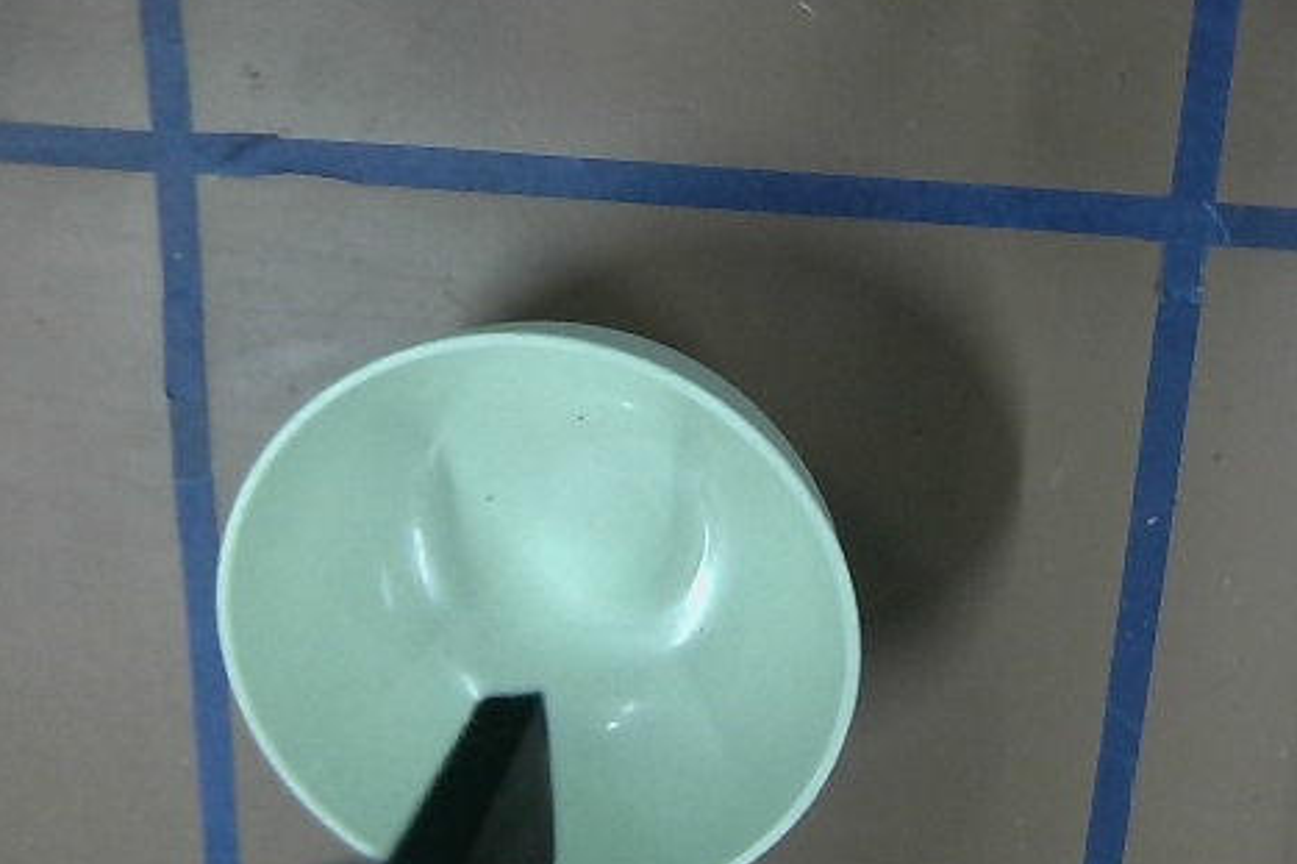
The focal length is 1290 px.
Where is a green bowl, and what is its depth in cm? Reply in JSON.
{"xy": [545, 609], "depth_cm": 32.1}
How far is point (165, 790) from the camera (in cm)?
35.0
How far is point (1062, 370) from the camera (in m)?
0.303
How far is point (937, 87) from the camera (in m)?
0.289
